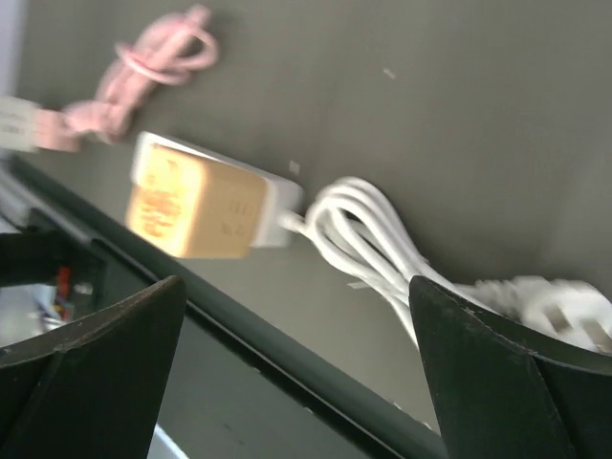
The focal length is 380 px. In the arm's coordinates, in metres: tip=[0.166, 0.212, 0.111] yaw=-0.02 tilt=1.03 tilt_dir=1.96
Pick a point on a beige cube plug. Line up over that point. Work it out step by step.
Beige cube plug: at (194, 206)
Spot straight below the gripper: (371, 272)
Offset right in the image ≈ -0.076 m
Offset up in the image ≈ 0.035 m
Image right, in the arm's axes = (cos(yaw), sin(yaw)) = (cos(-0.02), sin(-0.02)) = (1.000, -0.020)
Image up, in the arm's axes = (-sin(yaw), cos(yaw)) = (0.020, 1.000)
Move = offset right × image right + offset up × image up = -0.076 × (1.000, -0.020) + 0.035 × (0.020, 1.000) = (-0.075, 0.037) m
Target = tip + move = (0.166, 0.212) + (-0.075, 0.037) = (0.091, 0.249) m
Distance to move = √((-0.075)² + 0.037²) = 0.084 m
Already lined up (within 0.02 m)? 0.084 ≥ 0.02, so no
